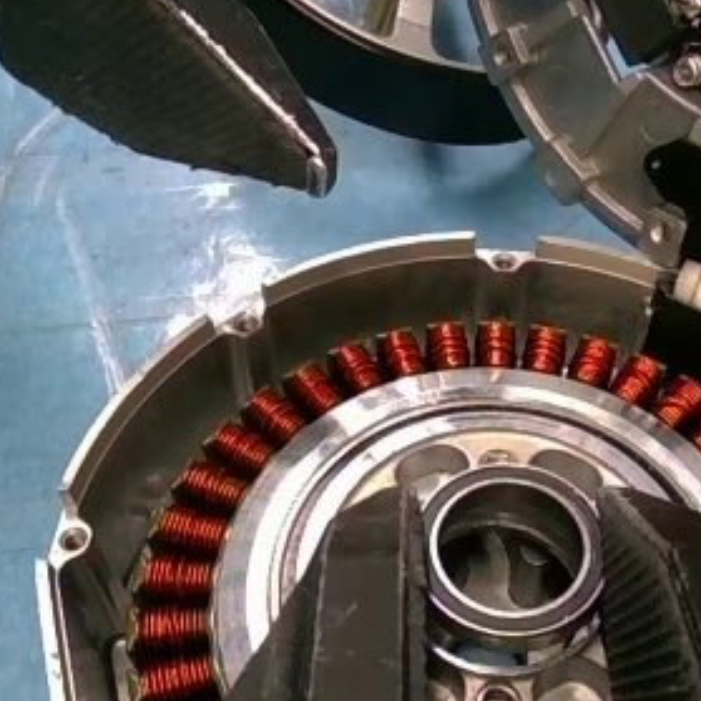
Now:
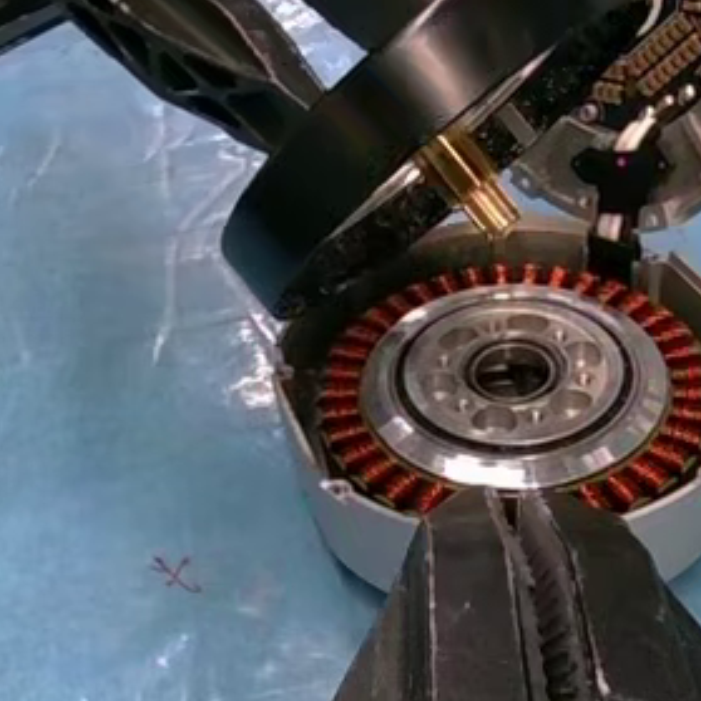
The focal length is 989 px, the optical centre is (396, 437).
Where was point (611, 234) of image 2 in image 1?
[699, 300]
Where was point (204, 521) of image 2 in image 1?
out of view
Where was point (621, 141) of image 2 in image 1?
out of view
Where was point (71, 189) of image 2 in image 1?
out of view
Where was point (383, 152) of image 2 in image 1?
moved
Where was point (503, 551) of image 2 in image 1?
on the gripper
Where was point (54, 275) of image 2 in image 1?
out of view
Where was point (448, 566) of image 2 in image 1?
on the gripper
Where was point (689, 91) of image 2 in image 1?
out of view
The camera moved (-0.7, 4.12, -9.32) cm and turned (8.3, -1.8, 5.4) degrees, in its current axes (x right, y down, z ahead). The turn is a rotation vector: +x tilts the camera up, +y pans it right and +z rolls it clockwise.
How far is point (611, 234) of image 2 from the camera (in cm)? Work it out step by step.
Match in image 1: (699, 300)
Lens distortion: small
With the camera's turn undone = (699, 300) rotated by (-8.3, 1.8, -5.4) degrees = (722, 414)
Disparity in y = 414 - 234 = 180 px
Pixels from centre = 414 - 437 = -23 px
Depth = (focal length * move down - pixels from centre * move ahead) / disparity = (989 * 4.12 - (-23) * (-9.32)) / 180 = (4074.68 - 214.36) / 180 = 3860.32 / 180 = 21.4 cm
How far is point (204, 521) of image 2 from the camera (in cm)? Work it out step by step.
Match in image 1: out of view, so can't triangulate
Depth: about 20.9 cm
